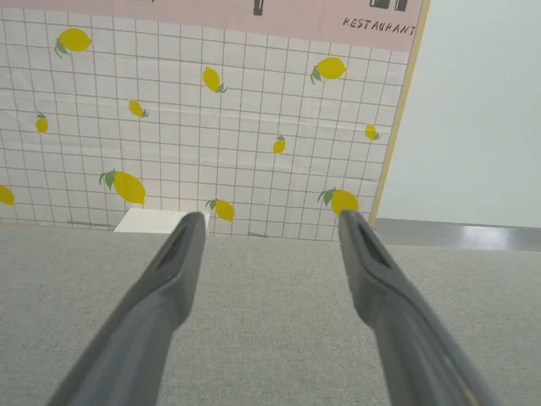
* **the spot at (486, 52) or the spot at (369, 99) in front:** the spot at (369, 99)
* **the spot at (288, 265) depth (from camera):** 39.6 centimetres
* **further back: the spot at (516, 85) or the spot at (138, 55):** the spot at (516, 85)
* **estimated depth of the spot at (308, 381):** 25.5 centimetres
